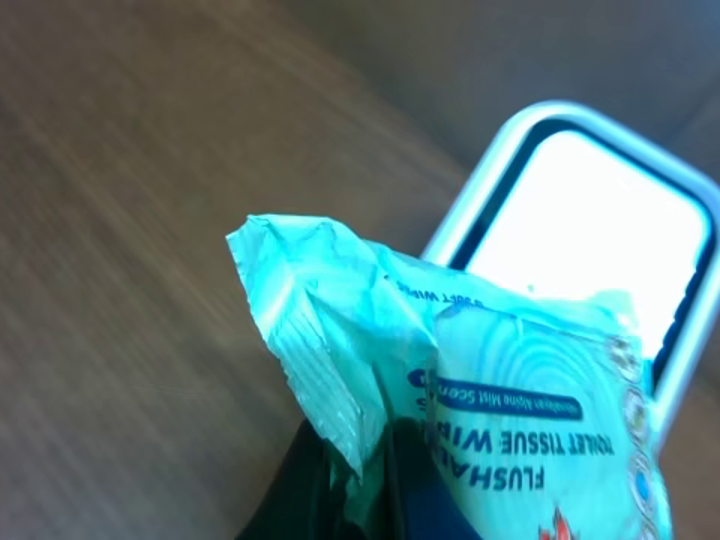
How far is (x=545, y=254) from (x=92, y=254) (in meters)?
0.175

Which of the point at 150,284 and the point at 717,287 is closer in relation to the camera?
the point at 717,287

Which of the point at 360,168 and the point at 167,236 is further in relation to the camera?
the point at 360,168

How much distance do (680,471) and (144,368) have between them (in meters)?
0.224

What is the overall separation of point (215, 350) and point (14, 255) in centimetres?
8.8

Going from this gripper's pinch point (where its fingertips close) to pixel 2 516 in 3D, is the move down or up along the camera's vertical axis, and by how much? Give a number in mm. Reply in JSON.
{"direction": "down", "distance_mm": 41}

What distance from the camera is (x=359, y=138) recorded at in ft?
0.870

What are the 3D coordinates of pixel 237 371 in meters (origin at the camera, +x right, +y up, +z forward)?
(-0.047, -0.039, 0.188)

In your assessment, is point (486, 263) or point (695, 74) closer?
point (486, 263)

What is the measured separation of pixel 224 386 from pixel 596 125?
0.540 ft

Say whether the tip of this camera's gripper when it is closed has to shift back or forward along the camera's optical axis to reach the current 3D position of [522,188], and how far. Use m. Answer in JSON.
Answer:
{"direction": "forward", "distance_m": 0.065}

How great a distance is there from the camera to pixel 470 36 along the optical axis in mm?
243

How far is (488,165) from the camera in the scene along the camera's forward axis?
0.162 metres

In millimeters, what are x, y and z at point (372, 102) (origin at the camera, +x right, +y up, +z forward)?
(8, 97, 282)

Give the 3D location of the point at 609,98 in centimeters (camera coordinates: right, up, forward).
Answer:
(11.0, 7.5, 20.8)

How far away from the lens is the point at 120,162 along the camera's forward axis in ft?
0.739

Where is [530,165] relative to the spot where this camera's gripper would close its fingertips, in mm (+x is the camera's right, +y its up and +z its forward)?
(55, 69, 67)

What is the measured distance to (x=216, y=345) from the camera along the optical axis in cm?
19.2

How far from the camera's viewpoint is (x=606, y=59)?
201mm

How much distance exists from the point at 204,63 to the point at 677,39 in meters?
0.227

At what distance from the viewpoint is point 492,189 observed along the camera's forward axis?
158mm

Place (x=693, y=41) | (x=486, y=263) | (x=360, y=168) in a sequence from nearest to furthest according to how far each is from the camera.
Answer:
(x=486, y=263) → (x=693, y=41) → (x=360, y=168)

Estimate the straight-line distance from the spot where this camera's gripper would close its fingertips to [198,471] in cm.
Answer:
9.9

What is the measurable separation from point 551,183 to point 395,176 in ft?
0.354

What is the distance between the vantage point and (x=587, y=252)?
0.157 metres

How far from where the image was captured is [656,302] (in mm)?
154

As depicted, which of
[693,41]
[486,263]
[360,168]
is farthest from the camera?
[360,168]
